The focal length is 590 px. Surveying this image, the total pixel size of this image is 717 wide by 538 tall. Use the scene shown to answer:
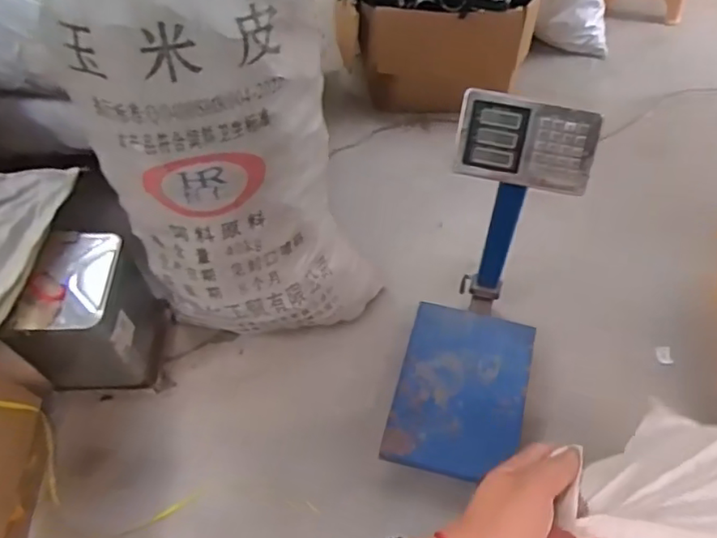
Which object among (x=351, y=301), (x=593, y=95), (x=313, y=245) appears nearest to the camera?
(x=313, y=245)

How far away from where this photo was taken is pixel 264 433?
1.446 metres

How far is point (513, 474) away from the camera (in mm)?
328

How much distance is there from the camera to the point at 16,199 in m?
1.199

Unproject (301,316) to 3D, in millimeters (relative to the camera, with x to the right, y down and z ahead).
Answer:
(-129, 109, 1372)

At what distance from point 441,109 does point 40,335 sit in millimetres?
1290

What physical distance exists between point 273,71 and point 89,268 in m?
0.577

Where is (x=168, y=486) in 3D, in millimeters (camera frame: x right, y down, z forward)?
(-437, 504, 1403)

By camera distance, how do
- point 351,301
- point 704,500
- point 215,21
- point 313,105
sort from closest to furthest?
point 704,500, point 215,21, point 313,105, point 351,301

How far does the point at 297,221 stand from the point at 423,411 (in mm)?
510

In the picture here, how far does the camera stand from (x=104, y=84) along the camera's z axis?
98.9cm

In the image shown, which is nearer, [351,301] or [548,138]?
[548,138]

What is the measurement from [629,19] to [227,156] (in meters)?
2.077

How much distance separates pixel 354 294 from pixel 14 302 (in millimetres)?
715

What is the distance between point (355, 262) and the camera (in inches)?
57.35

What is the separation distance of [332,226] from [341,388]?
1.312 feet

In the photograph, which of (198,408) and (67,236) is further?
(198,408)

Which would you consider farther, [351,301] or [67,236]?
[351,301]

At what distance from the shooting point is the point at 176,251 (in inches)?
47.91

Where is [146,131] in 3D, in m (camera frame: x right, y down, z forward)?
(-0.353, -0.230, 1.014)

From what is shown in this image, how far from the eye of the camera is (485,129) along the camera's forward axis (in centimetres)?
102.0

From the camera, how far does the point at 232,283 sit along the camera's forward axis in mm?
1281

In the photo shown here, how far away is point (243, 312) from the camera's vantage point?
1331mm
